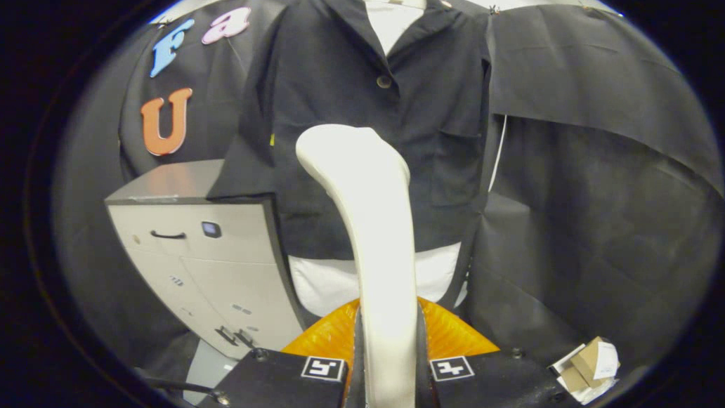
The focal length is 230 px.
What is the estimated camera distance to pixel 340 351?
76 millimetres

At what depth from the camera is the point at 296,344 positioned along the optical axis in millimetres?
79

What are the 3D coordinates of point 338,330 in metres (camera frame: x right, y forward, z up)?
(-0.014, 0.094, -0.070)

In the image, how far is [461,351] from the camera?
0.069 meters

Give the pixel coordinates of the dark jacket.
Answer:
[358, 81]

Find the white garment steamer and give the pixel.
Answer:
[367, 234]

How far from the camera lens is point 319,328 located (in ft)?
0.309

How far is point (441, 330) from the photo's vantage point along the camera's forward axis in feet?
0.293

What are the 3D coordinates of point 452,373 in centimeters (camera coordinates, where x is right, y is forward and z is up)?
(2.8, 5.1, -6.7)

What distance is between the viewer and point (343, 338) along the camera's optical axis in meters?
0.087

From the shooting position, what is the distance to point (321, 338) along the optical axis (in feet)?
0.282

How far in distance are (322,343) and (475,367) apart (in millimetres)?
66

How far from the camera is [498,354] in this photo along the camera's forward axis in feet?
0.180
